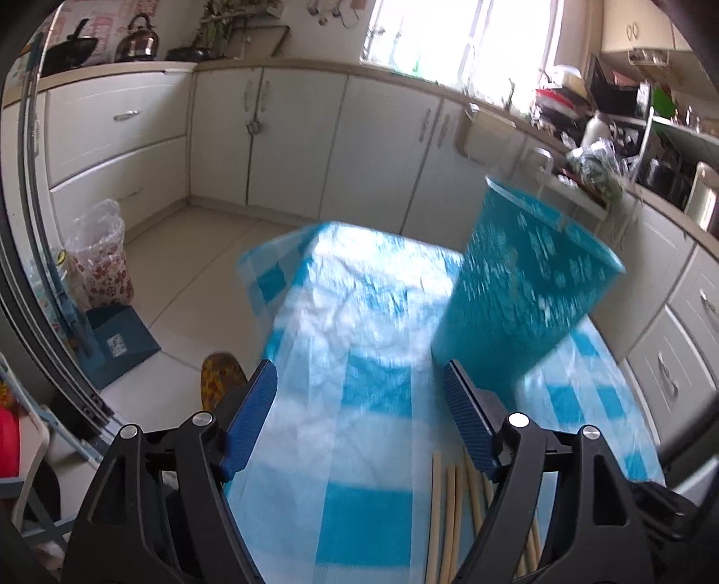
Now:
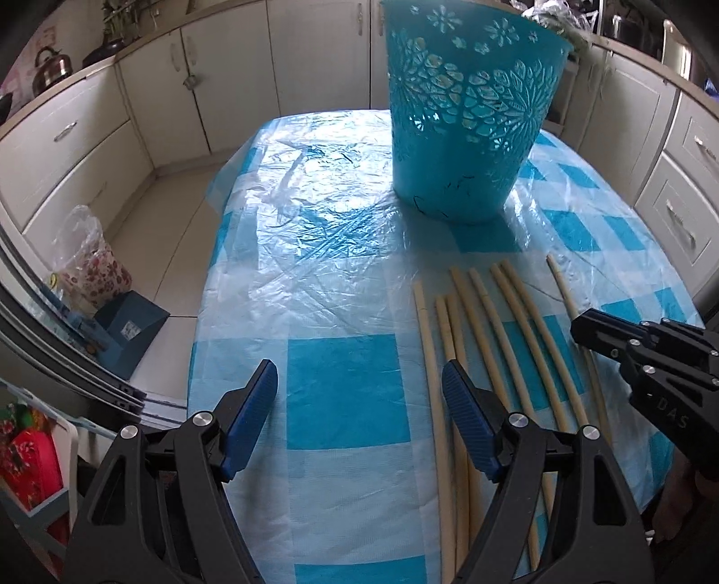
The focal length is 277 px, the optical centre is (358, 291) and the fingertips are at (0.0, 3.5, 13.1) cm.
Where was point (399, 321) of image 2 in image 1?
[417, 481]
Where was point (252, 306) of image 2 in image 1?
[298, 444]
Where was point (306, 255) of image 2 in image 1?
[350, 405]
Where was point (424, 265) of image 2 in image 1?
[444, 436]
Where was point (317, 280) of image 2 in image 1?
[357, 433]
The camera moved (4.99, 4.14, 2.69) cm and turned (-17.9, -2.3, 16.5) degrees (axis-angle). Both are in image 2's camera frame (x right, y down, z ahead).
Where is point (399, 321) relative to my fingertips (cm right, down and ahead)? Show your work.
Match in image 1: (417, 481)
Lens distortion: too large to triangulate
Depth by eye ~ 14.6 cm
Right of the camera = (x - centre x) * depth / focal length = (399 - 358) * 14.6 / 277 = 2.2 cm
Down from the camera = (y - centre y) * depth / focal length = (321 - 291) * 14.6 / 277 = 1.6 cm
From the fingertips = (right, down, depth) - fingertips = (2.2, 1.6, 14.6) - (0.0, 3.5, 13.1) = (2.2, -1.9, 1.5) cm
Between the fingers? no
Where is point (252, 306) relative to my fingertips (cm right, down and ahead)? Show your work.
Match in image 1: (298, 444)
Lens distortion: large, but it mostly cancels out here
Without the rotation = (298, 444) rotated by (17.9, 2.3, -16.5) degrees = (344, 353)
Shift in x = 344 - 252 = 92 px
Pixels from centre = 344 - 358 = -14 px
Depth = (focal length * move right - pixels from centre * move ahead) / shift = (277 * 4.99 - (-14) * 2.69) / 92 = (1382.23 - (-37.66)) / 92 = 1419.89 / 92 = 15.4 cm
Right of the camera ~ -6.2 cm
Down from the camera ~ 0.8 cm
From the fingertips = (right, down, depth) - fingertips = (-6.2, 0.8, 15.4) - (0.0, 3.5, 13.1) = (-6.2, -2.7, 2.3) cm
Between the fingers? no
